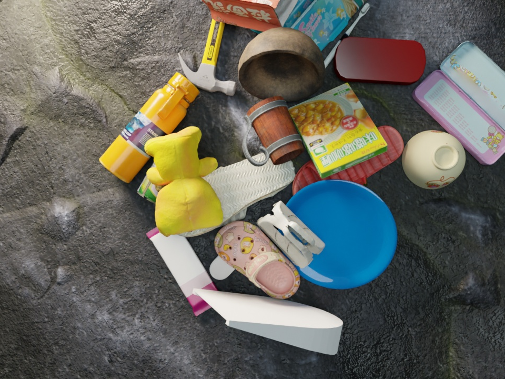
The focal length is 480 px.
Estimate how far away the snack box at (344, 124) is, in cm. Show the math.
Edge pixels: (322, 93), (355, 165)
Physical span across the line of sight ≈ 15.2 cm
Span in pixels = sqrt((355 - 322)^2 + (165 - 93)^2) = 79 px
Depth = focal length * physical span / span in pixels = 480 * 15.2 / 79 = 92.4 cm
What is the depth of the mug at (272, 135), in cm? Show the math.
Edge pixels: (274, 96), (275, 164)
Physical span across the line of sight ≈ 13.1 cm
Span in pixels = sqrt((275 - 274)^2 + (164 - 96)^2) = 68 px
Depth = focal length * physical span / span in pixels = 480 * 13.1 / 68 = 92.5 cm
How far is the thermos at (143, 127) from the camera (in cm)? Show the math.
Edge pixels: (189, 81), (112, 174)
Physical span across the line of sight ≈ 23.8 cm
Span in pixels = sqrt((189 - 112)^2 + (174 - 81)^2) = 121 px
Depth = focal length * physical span / span in pixels = 480 * 23.8 / 121 = 94.4 cm
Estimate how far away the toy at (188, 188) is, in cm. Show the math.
Edge pixels: (176, 132), (194, 230)
Physical span across the line of sight ≈ 18.3 cm
Span in pixels = sqrt((194 - 176)^2 + (230 - 132)^2) = 100 px
Depth = focal length * physical span / span in pixels = 480 * 18.3 / 100 = 87.8 cm
